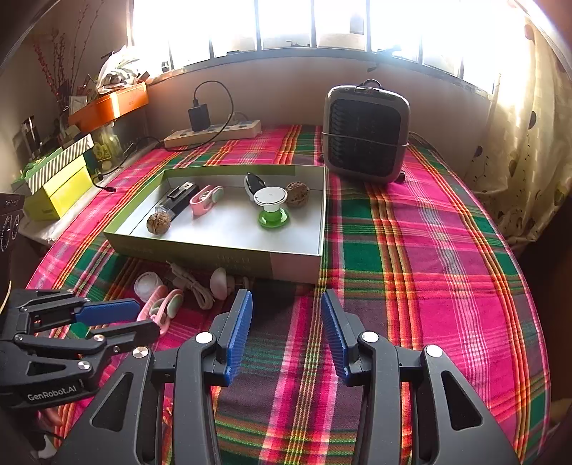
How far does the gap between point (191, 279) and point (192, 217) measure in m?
0.104

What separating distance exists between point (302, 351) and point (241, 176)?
228mm

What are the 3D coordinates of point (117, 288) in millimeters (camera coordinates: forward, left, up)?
(182, 178, -51)

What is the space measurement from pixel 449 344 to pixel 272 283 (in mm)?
162

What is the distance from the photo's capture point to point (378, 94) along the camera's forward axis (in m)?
0.213

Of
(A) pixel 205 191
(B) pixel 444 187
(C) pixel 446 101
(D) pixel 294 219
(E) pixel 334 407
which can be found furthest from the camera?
(C) pixel 446 101

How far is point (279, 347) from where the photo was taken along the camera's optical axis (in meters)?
0.145

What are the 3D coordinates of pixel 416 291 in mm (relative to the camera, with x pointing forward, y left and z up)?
(166, -117, -45)

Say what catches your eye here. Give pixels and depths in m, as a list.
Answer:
- power strip (231, 133): 0.458 m
- worktop (447, 250): 0.195 m
- heater (365, 132): 0.247 m

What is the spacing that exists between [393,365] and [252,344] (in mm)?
111

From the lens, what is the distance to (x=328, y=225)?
23.4cm

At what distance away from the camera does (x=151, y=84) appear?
1.523ft

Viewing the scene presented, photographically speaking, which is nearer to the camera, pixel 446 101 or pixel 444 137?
pixel 446 101

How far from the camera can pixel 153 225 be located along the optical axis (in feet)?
0.713

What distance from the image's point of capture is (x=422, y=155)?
396 mm

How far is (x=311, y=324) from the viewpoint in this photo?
15.6 cm

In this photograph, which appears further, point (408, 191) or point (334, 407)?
point (408, 191)

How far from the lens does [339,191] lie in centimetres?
28.0
